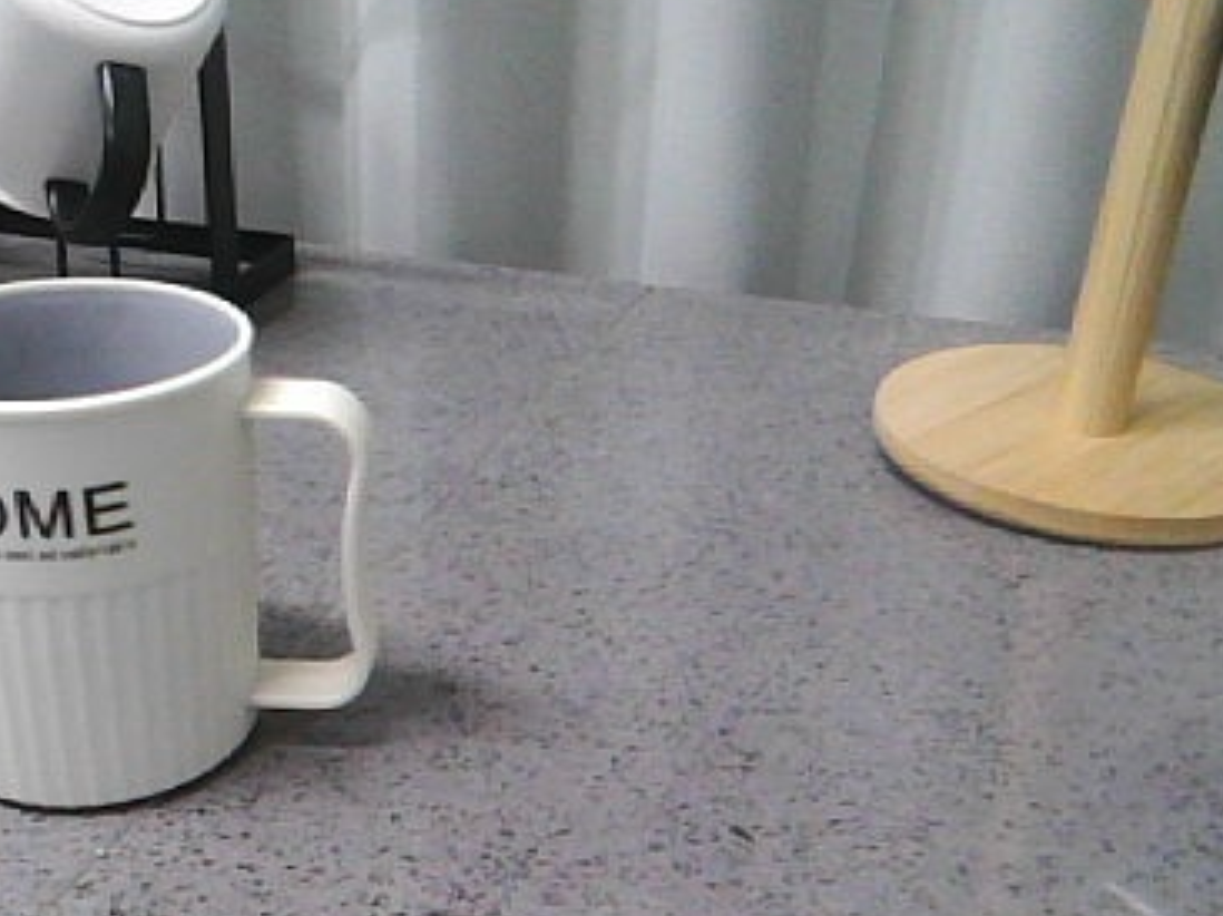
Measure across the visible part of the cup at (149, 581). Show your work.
Real span: about 11.7 cm
Edge pixels: (81, 277), (194, 780)
Apparent span = sqrt((194 - 81)^2 + (780 - 277)^2) = 516 px
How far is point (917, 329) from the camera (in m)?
0.64
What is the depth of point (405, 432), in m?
0.55
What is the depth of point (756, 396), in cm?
57.8
